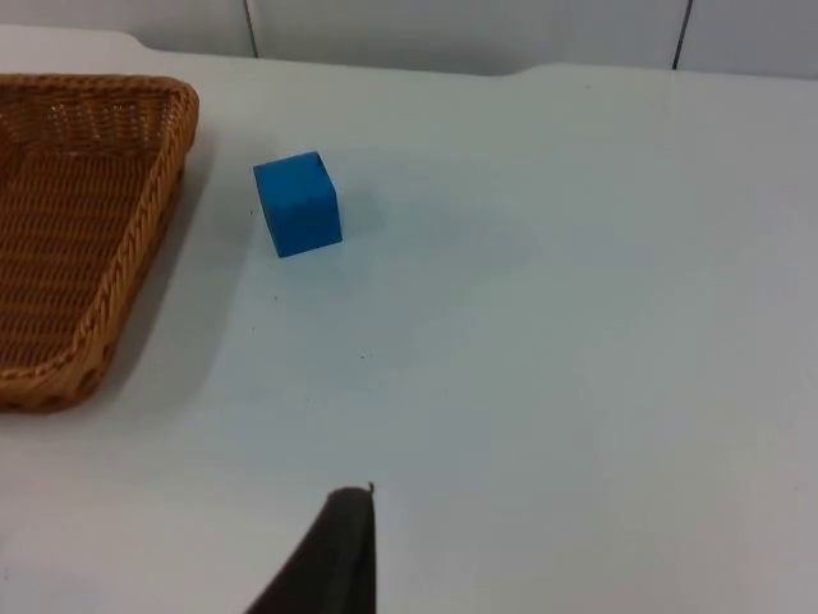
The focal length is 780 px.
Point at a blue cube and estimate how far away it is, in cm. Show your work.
Position in the image: (297, 204)
Edge pixels: (288, 157), (312, 250)
Size in the image = √((312 - 288)² + (250 - 157)²) = 96 px
Actual size ≈ 6.8 cm
Depth = focal length · actual size / size in the image = 780 · 6.8 / 96 = 55.2 cm
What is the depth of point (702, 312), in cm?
52.1
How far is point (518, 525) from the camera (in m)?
0.43
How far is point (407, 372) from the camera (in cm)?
49.9
